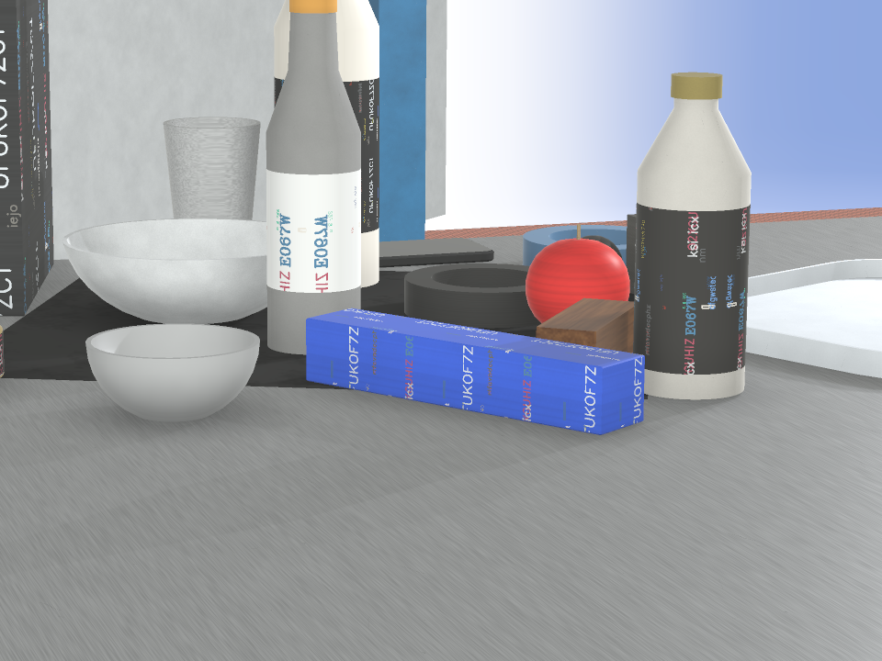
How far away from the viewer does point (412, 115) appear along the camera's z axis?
3799 mm

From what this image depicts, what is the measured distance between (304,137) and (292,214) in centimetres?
5.0

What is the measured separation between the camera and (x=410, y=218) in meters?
3.830

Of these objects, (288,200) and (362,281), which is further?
(362,281)

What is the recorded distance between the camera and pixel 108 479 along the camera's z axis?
128.4 cm

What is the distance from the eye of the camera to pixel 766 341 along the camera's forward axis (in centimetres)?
158.2

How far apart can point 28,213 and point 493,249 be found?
0.418 metres

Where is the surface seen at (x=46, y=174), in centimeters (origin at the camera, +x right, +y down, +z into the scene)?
(-29.3, -11.5, 184.8)

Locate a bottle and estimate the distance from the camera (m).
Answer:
(311, 184), 1.556 m

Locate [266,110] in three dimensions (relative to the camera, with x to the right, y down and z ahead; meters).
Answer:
(-0.423, -0.534, 6.052)

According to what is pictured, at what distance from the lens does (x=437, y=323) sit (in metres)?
1.483

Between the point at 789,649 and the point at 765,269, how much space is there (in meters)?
0.900

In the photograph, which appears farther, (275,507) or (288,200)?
(288,200)

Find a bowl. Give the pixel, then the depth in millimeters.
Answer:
(175,280), 1619 millimeters

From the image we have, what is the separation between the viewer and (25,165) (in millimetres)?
1710

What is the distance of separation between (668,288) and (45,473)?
1.267 feet

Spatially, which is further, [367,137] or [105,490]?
[367,137]

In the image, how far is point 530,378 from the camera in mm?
1399

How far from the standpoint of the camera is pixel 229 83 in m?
5.893
